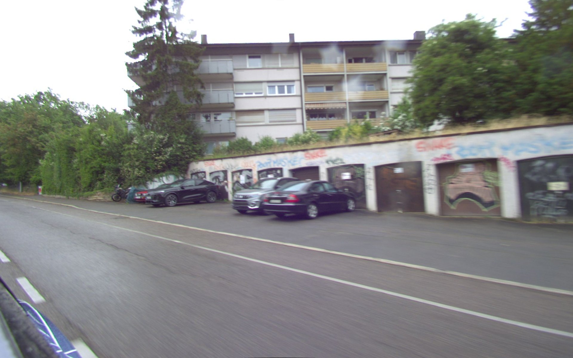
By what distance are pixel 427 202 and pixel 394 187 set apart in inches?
59.3

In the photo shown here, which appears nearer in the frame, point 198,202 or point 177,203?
point 177,203

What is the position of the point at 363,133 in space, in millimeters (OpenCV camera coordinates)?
(5562, -2963, 20480)

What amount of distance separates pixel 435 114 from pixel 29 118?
157ft

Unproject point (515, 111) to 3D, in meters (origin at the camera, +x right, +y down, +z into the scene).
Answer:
(11.20, -3.11, 14.27)

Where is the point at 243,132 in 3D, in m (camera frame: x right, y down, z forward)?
(-3.79, -4.35, 29.49)

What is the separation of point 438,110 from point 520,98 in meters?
3.43

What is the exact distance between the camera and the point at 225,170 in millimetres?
20724

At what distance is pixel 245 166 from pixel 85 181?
46.9 feet

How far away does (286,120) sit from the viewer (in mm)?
29982

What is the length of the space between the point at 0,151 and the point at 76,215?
140ft

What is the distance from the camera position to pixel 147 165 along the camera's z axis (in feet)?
73.2

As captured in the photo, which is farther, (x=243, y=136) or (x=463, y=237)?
(x=243, y=136)

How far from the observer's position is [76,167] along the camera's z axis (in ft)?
84.3

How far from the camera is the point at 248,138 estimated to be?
96.9 feet

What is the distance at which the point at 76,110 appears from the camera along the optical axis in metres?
48.7

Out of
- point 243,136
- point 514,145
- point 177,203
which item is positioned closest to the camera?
point 514,145

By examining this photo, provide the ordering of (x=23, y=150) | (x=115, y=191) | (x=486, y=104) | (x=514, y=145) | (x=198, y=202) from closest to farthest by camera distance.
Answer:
1. (x=514, y=145)
2. (x=486, y=104)
3. (x=198, y=202)
4. (x=115, y=191)
5. (x=23, y=150)

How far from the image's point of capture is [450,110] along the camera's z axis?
612 inches

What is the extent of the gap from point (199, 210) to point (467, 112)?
50.9ft

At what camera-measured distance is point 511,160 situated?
33.8 ft

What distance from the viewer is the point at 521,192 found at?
10.2 meters

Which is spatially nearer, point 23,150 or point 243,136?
point 243,136
